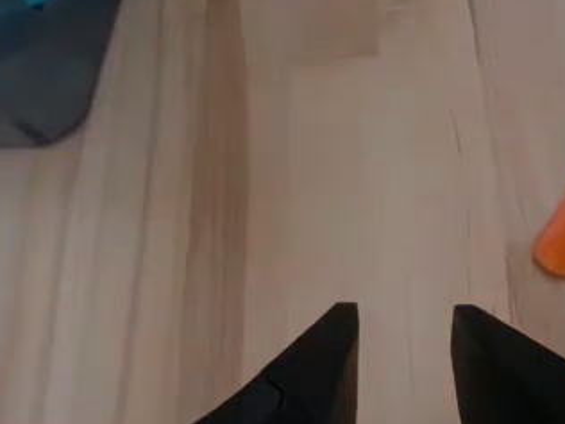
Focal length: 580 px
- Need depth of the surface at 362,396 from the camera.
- 219 mm.
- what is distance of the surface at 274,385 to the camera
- 72 mm.
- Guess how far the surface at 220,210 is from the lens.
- 271 mm.
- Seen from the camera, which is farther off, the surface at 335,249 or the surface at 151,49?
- The surface at 151,49.
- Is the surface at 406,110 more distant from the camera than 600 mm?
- No.
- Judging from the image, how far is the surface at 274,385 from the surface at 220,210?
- 202 mm.
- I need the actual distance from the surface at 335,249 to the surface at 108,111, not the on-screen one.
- 145 mm.
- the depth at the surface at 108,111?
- 312 mm.
